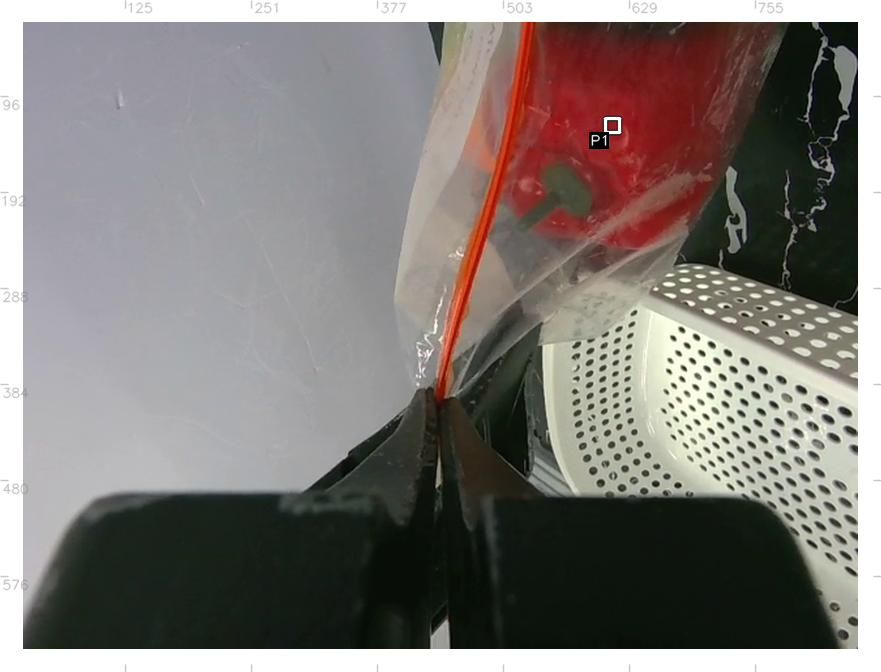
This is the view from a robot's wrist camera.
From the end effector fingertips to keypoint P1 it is 10.1 cm.
